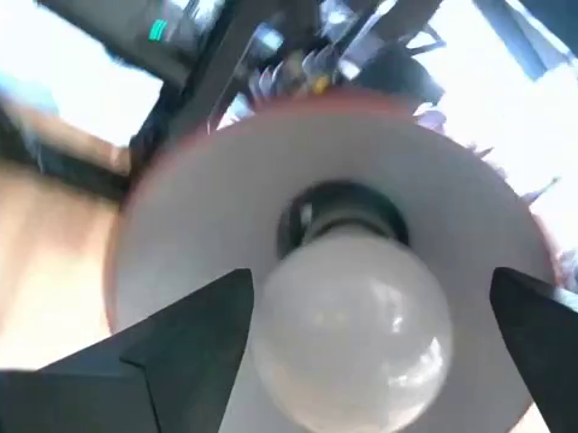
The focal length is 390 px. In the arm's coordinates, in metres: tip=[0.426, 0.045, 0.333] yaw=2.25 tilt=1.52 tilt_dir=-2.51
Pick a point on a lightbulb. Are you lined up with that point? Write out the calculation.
Lightbulb: pixel (343, 328)
Going straight down, the gripper lands: below the image
Offset right in the image ≈ 0.004 m
Offset up in the image ≈ 0.000 m
Image right, in the arm's axes = (cos(yaw), sin(yaw)) = (cos(2.25), sin(2.25)) = (-0.628, 0.778)
Image up, in the arm's axes = (-sin(yaw), cos(yaw)) = (-0.778, -0.628)
Move = offset right · image right + offset up · image up = 0.004 · (-0.628, 0.778) + 0.000 · (-0.778, -0.628) = (-0.003, 0.003) m
Goal = tip + move = (0.426, 0.045) + (-0.003, 0.003) = (0.423, 0.048) m
Distance to move = √((-0.003)² + 0.003²) = 0.004 m
Lined up (within 0.02 m)? 0.004 < 0.02, so yes
